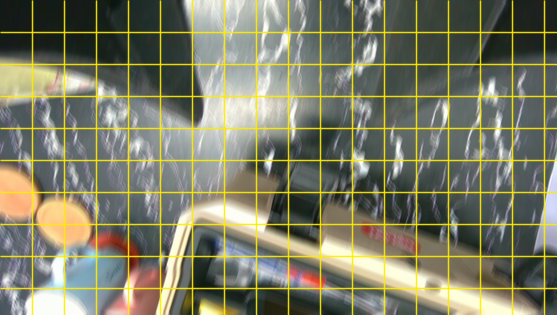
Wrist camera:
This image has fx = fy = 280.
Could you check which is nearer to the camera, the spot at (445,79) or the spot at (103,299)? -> The spot at (445,79)
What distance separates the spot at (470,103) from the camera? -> 361 millimetres
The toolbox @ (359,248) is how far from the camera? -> 241 millimetres
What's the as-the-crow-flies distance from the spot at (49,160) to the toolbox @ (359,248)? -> 463 millimetres
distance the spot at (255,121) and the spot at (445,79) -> 317 millimetres
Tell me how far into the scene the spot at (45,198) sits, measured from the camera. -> 443 millimetres
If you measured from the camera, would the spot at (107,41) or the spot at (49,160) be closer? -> The spot at (107,41)
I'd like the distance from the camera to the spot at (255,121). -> 387 millimetres
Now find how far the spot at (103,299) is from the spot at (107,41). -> 435 millimetres
